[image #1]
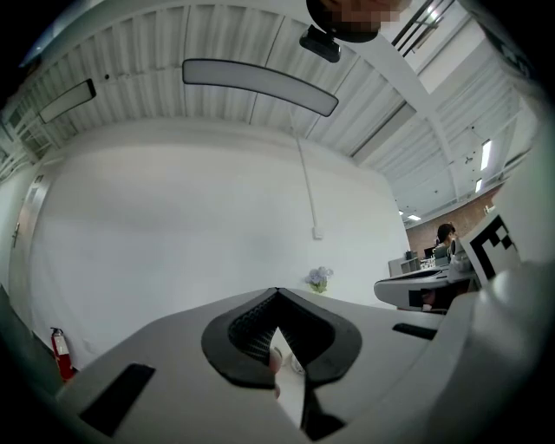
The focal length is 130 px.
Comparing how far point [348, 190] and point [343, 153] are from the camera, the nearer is point [348, 190].
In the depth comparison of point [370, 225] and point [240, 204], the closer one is point [240, 204].
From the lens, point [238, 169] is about 987 mm away.
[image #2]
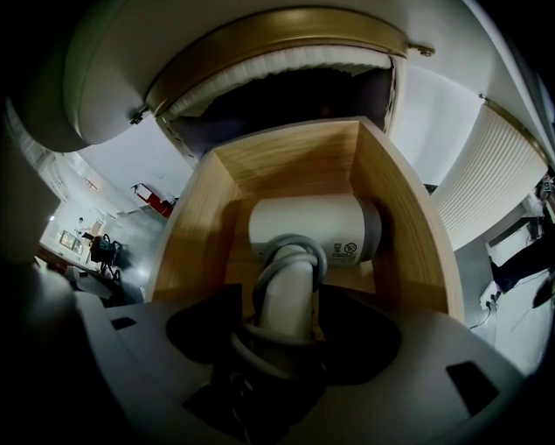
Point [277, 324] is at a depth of 60 mm.
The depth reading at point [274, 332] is 57 mm.
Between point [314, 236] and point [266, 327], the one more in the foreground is point [266, 327].
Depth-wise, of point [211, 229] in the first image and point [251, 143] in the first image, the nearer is point [211, 229] in the first image.
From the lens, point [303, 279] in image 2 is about 78 mm away.
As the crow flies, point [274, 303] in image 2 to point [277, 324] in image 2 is 12 mm.
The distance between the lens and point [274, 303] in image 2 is 69 mm.
